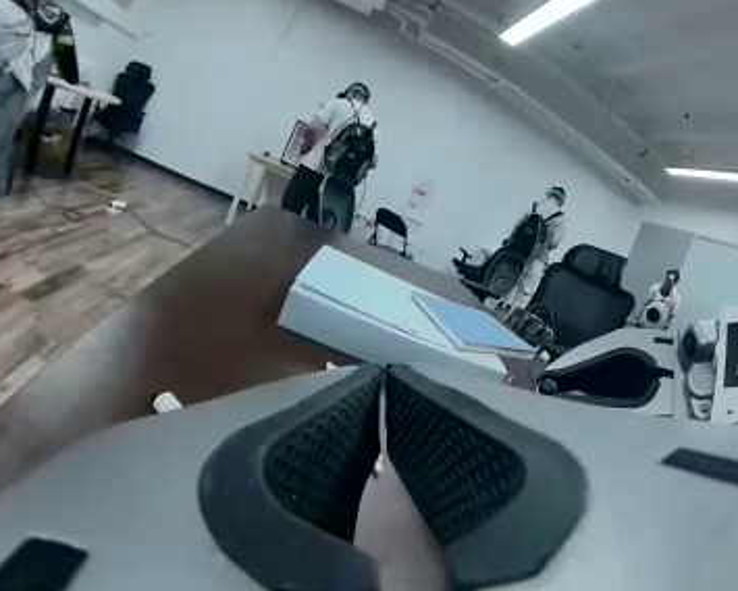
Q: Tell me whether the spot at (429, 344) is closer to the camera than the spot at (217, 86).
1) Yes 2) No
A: 1) Yes
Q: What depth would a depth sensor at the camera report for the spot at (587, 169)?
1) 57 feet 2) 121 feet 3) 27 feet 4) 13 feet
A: 4) 13 feet
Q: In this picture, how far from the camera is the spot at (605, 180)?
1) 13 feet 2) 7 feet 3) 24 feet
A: 1) 13 feet
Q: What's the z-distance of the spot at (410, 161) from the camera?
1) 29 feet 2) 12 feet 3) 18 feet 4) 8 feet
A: 2) 12 feet
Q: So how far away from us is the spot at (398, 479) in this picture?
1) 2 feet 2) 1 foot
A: 2) 1 foot
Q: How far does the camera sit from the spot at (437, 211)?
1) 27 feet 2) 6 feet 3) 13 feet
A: 3) 13 feet
